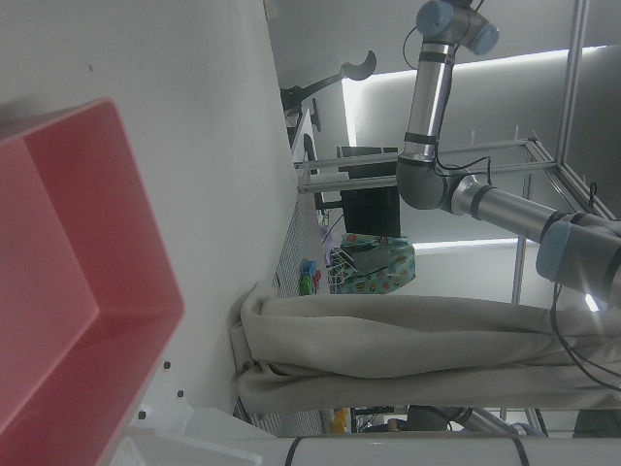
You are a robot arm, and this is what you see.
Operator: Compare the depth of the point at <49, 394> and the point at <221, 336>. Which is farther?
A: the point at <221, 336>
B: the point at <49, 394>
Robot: A: the point at <221, 336>
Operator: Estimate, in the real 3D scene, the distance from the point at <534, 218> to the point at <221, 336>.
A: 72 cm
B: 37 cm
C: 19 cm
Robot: A: 72 cm
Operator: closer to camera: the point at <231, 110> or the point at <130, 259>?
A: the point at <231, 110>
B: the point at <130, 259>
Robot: B: the point at <130, 259>
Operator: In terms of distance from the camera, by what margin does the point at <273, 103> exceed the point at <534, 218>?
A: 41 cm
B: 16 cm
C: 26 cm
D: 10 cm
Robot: A: 41 cm
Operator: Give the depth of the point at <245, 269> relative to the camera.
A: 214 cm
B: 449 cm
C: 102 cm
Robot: C: 102 cm
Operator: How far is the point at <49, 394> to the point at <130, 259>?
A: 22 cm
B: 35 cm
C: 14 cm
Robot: C: 14 cm
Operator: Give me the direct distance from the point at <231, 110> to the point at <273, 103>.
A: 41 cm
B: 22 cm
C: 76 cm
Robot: A: 41 cm
